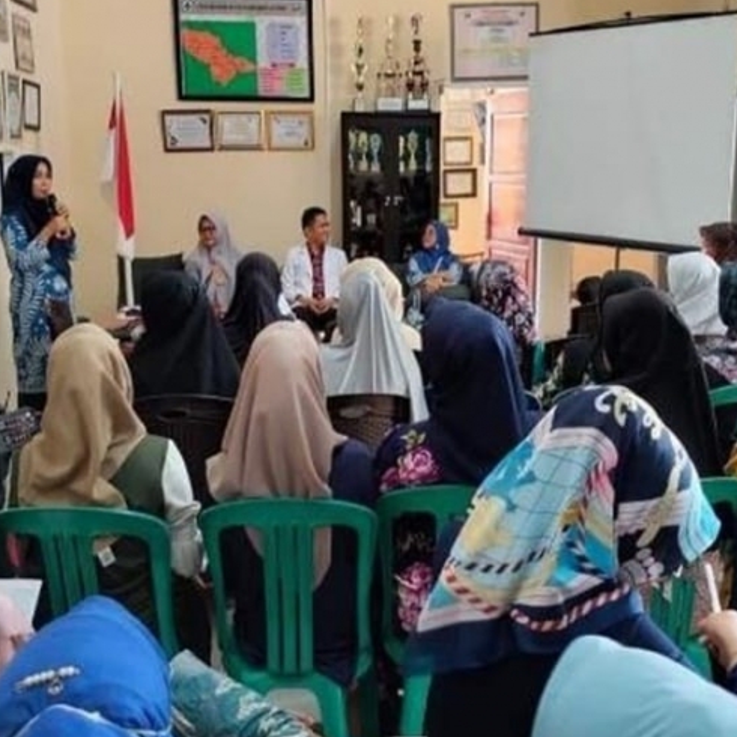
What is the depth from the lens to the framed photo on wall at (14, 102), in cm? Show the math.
Edge pixels: (13, 74), (14, 139)
Real size parallel to the image plane ~ 34.0 cm
Apparent size = sqrt((14 - 13)**2 + (139 - 74)**2) = 65 px
Focal length ~ 950 px
Distance from the camera = focal length * real size / apparent size = 950 * 34.0 / 65 = 496.9 cm
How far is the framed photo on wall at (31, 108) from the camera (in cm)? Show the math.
Edge pixels: (31, 80), (32, 131)
Real size parallel to the image plane ~ 28.9 cm
Apparent size = sqrt((32 - 31)**2 + (131 - 80)**2) = 51 px
Distance from the camera = focal length * real size / apparent size = 950 * 28.9 / 51 = 538.3 cm
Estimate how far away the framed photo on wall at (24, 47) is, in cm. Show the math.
Edge pixels: (21, 13), (25, 73)
Real size parallel to the image plane ~ 32.9 cm
Apparent size = sqrt((25 - 21)**2 + (73 - 13)**2) = 60 px
Distance from the camera = focal length * real size / apparent size = 950 * 32.9 / 60 = 520.9 cm
